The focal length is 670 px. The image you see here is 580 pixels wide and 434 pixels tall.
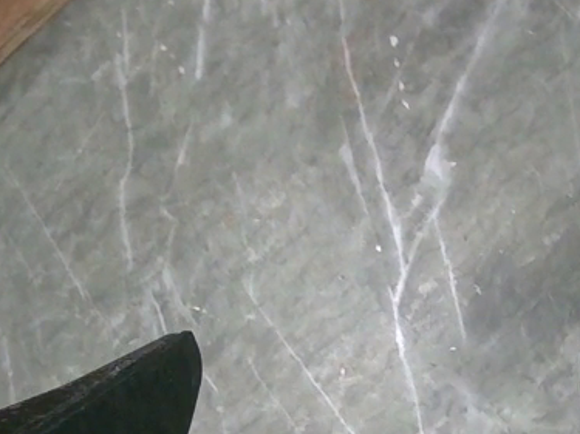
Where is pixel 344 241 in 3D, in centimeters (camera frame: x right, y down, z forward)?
(2.6, 1.2, 31.9)

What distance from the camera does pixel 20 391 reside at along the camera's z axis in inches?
15.73

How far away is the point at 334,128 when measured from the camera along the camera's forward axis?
32.2 cm

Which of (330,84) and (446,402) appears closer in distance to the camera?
(446,402)

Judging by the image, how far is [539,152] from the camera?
0.281m

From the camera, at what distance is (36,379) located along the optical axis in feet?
1.296

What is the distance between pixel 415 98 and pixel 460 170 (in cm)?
4.0

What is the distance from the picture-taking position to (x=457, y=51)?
29.8 centimetres

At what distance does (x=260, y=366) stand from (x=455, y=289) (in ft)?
0.349

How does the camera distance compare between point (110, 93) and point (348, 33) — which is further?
point (110, 93)

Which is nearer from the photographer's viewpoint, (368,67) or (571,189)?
(571,189)

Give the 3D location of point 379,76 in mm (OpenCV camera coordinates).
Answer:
(42, -65, 313)

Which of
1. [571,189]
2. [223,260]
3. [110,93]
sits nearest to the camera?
[571,189]

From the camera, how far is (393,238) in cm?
30.8

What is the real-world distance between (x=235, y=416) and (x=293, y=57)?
18.0 centimetres

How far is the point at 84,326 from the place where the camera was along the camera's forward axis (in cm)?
38.1

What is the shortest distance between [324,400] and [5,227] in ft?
0.681

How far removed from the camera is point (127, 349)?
370mm

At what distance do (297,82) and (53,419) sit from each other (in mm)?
253

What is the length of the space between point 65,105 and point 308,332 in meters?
0.181

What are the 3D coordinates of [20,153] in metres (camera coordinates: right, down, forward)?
(-0.144, -0.033, 0.401)

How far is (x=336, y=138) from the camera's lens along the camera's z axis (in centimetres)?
32.2

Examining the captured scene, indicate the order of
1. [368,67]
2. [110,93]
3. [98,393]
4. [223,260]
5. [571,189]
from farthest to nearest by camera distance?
[110,93], [223,260], [368,67], [571,189], [98,393]
